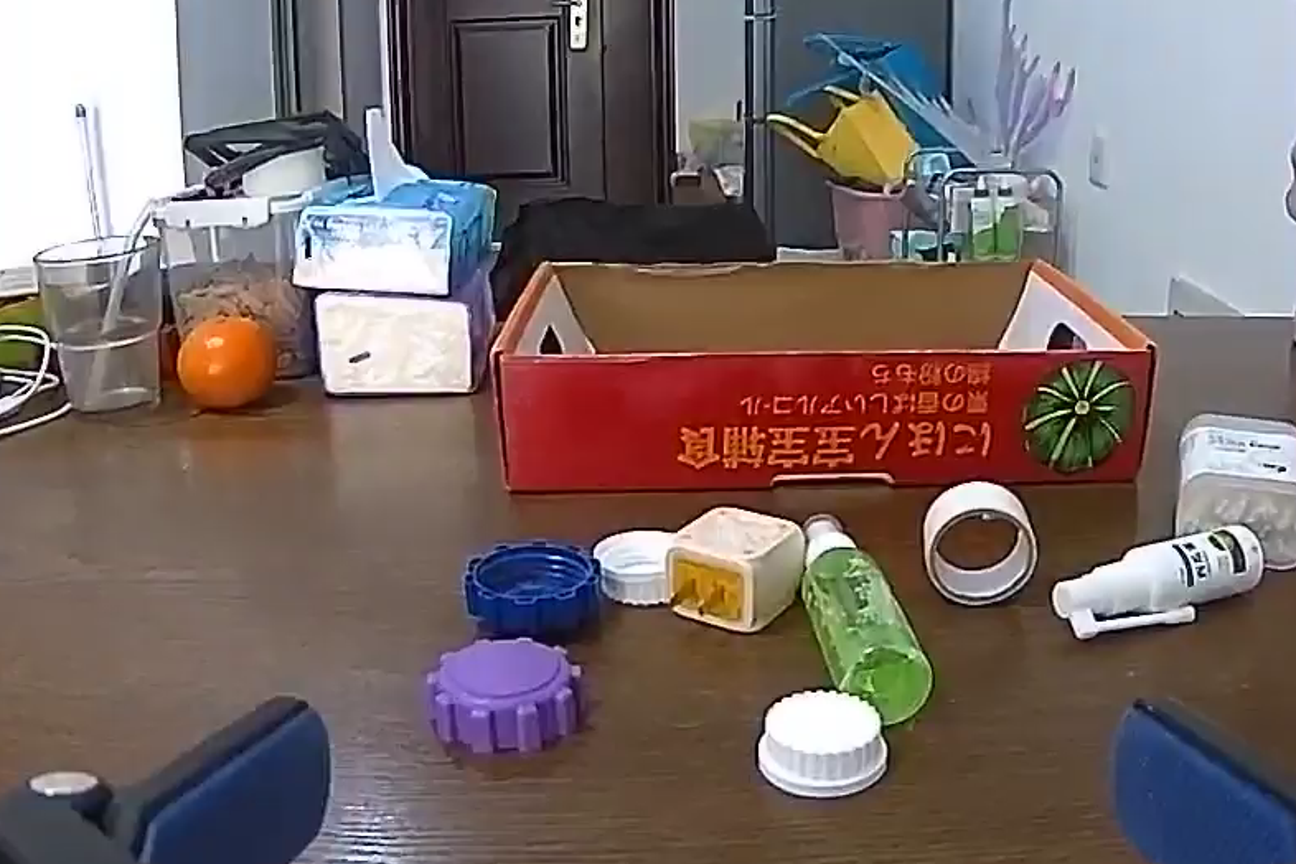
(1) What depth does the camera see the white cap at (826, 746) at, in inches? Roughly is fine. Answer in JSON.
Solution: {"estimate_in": 14}
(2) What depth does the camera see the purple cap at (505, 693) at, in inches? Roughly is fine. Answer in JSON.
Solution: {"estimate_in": 15}
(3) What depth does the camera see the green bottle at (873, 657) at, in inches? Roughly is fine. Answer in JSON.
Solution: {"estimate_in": 16}
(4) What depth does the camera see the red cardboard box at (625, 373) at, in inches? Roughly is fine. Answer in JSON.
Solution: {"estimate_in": 23}
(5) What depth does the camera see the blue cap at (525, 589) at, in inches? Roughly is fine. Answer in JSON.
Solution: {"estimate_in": 19}
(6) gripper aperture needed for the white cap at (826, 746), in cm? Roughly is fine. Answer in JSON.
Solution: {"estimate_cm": 4}
